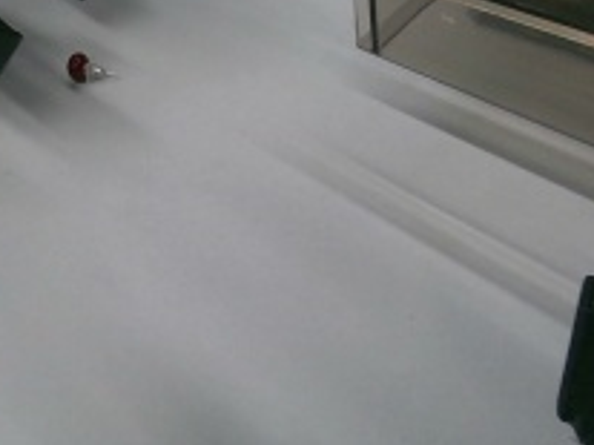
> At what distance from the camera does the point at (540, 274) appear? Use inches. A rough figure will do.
7in
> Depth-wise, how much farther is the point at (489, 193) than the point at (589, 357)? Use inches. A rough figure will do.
4in
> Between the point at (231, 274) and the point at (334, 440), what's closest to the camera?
the point at (334, 440)
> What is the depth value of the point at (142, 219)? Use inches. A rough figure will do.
8in
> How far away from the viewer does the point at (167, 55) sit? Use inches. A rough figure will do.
10in
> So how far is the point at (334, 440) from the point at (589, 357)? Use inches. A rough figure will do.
3in
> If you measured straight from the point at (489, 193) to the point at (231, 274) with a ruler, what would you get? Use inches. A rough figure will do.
3in
